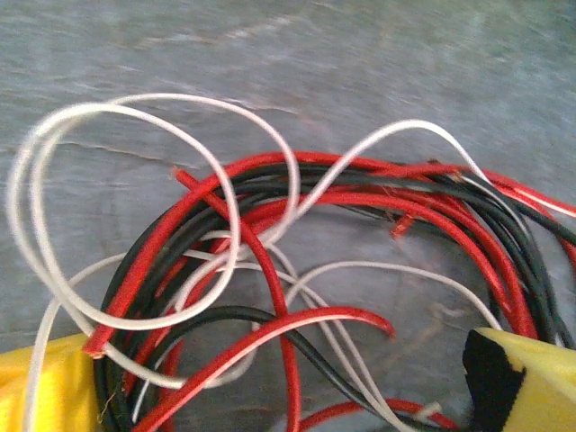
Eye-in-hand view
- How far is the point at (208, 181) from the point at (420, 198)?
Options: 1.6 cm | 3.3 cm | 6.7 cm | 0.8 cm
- 6.7 cm
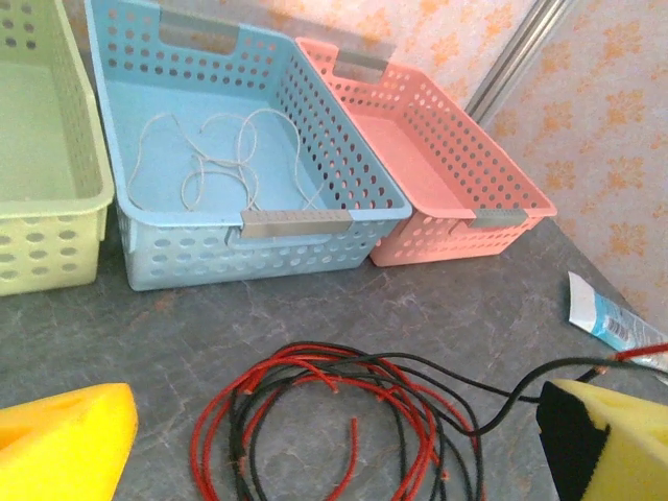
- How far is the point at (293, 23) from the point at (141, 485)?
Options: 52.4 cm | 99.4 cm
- 52.4 cm
